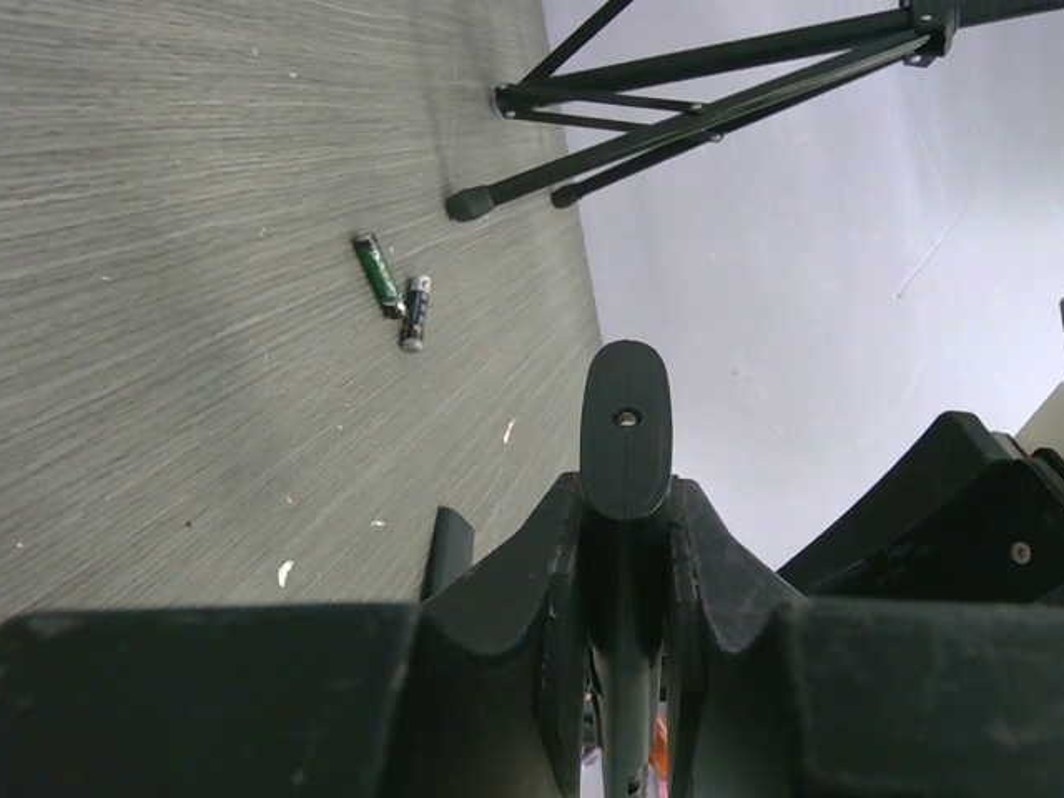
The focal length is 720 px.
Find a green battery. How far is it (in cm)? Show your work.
Location: (368, 248)
Endpoints: (362, 234), (397, 318)
Span in pixels = sqrt((397 - 362)^2 + (318 - 234)^2) = 91 px
Physical span: about 4.3 cm
Depth = focal length * physical span / span in pixels = 720 * 4.3 / 91 = 34.0 cm
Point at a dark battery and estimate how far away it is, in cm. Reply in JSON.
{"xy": [413, 328], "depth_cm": 36.9}
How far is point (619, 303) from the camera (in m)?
0.77
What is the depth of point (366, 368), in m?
0.34
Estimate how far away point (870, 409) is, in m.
0.78
